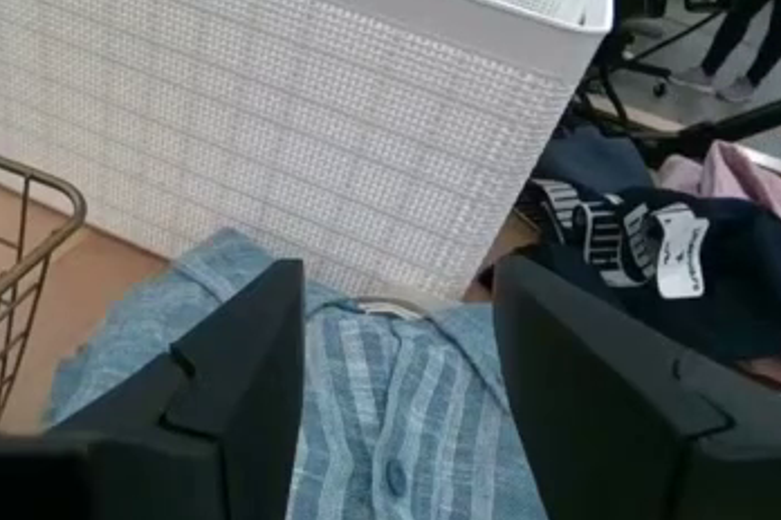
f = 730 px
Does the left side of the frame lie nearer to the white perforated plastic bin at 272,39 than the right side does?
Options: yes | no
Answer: yes
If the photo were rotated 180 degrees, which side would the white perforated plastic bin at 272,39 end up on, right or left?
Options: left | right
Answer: right
